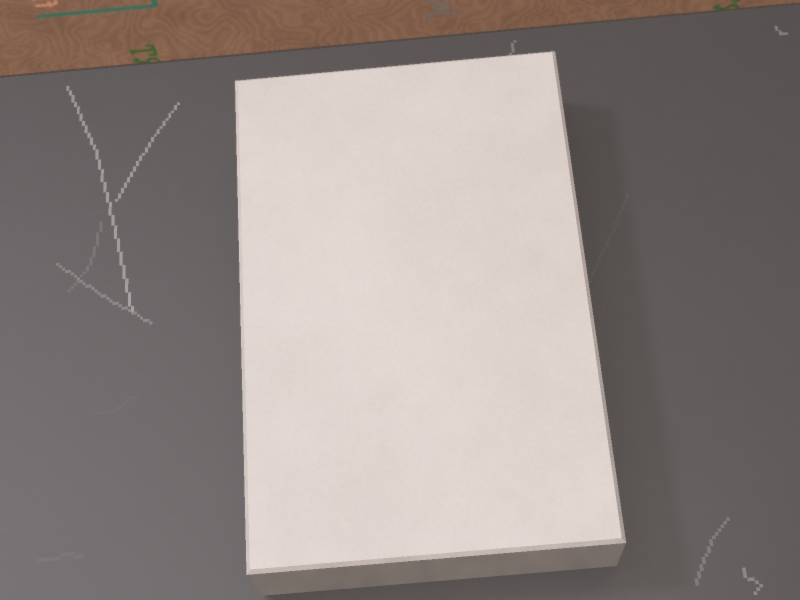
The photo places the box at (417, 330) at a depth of 10.8 in.
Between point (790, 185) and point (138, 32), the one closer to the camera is point (790, 185).
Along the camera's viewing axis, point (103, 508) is 11.2 in out.
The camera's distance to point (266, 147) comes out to 11.6 in.
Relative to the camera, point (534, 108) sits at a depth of 11.6 in.
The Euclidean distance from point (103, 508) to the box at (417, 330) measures 3.1 in.
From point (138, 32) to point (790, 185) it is 19.3 in.
